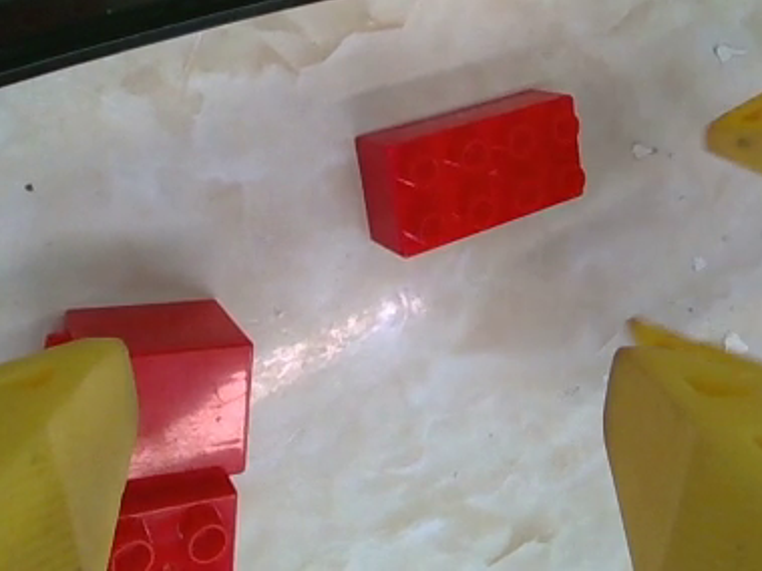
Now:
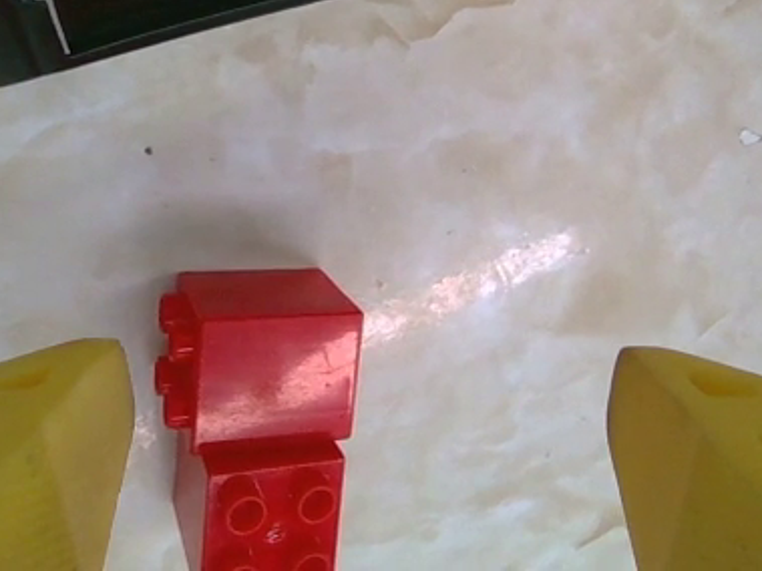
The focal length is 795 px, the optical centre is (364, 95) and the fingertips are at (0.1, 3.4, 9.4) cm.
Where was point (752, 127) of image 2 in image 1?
[644, 141]
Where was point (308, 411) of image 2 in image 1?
[198, 446]
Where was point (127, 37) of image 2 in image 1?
out of view
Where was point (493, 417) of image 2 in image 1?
[399, 439]
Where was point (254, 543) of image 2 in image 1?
out of view
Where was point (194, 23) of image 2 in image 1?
[67, 56]
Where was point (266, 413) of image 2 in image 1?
[153, 451]
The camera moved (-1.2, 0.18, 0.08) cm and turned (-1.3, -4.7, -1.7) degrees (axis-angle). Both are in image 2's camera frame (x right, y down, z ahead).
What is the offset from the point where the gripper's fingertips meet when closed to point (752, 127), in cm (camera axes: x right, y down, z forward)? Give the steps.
Same point in image 1: (644, 141)
Lens distortion: small, but the shift is too small to rely on once the turn is undone
Estimated depth ≈ 26.5 cm
Right of the camera ≈ 13.1 cm
Down from the camera ≈ 1.1 cm
From the fingertips = (right, down, depth) - fingertips = (13.1, 1.1, 26.5) - (0.1, 3.4, 9.4) = (13.0, -2.3, 17.1) cm
Between the fingers? no
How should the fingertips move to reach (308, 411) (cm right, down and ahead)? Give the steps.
Same point in image 1: (198, 446)
Lens distortion: small
Corrected for the turn = (198, 446) rotated by (1.3, 4.7, 1.7) degrees = (257, 416)
Parallax in x = 257 - 308 = -51 px
Pixels from centre = 257 - 364 = -107 px
Depth = (focal length · move right - pixels from centre · move ahead) / parallax = (795 · (-1.2) - (-107) · 0.08) / (-51) = (-954 - (-8.56)) / (-51) = -945.44 / (-51) = 18.5 cm
Right of the camera = (x - centre x) · depth / focal length = (308 - 364) · 18.5 / 795 = -1.3 cm
Down from the camera = (y - centre y) · depth / focal length = (411 - 95) · 18.5 / 795 = 7.4 cm
From the fingertips = (right, down, depth) - fingertips = (-1.3, 7.4, 18.5) - (0.1, 3.4, 9.4) = (-1.4, 4.0, 9.1) cm
Between the fingers? no
